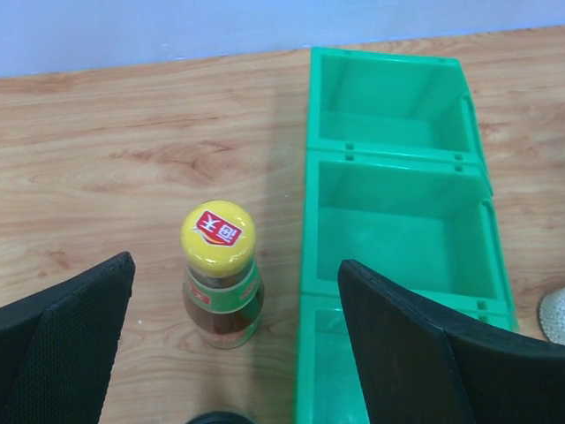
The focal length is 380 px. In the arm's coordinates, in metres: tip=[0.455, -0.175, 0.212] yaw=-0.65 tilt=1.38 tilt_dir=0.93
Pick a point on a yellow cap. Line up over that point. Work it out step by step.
Yellow cap: pixel (219, 238)
Spot straight below the gripper: (234, 288)
Error right in the image ≈ -0.006 m
Error up in the image ≈ 0.013 m
Image right, in the arm's axes = (cos(yaw), sin(yaw)) = (cos(-0.65), sin(-0.65)) = (0.796, -0.605)
Image up, in the arm's axes = (-sin(yaw), cos(yaw)) = (0.605, 0.796)
Move = error right × image right + error up × image up = -0.006 × (0.796, -0.605) + 0.013 × (0.605, 0.796) = (0.003, 0.014) m
Goal = tip + move = (0.455, -0.175) + (0.003, 0.014) = (0.458, -0.161) m
Length of the move = √(0.003² + 0.014²) = 0.014 m
Lined up already (within 0.02 m)? 0.014 < 0.02, so yes
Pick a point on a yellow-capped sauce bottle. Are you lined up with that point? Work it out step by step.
Yellow-capped sauce bottle: pixel (224, 289)
Spot straight below the gripper: (234, 288)
Error right in the image ≈ -0.005 m
Error up in the image ≈ 0.001 m
Image right, in the arm's axes = (cos(yaw), sin(yaw)) = (cos(-0.65), sin(-0.65)) = (0.796, -0.605)
Image up, in the arm's axes = (-sin(yaw), cos(yaw)) = (0.605, 0.796)
Move = error right × image right + error up × image up = -0.005 × (0.796, -0.605) + 0.001 × (0.605, 0.796) = (-0.003, 0.004) m
Goal = tip + move = (0.455, -0.175) + (-0.003, 0.004) = (0.452, -0.171) m
Length of the move = √((-0.003)² + 0.004²) = 0.005 m
Lined up (within 0.02 m)? 0.005 < 0.02, so yes
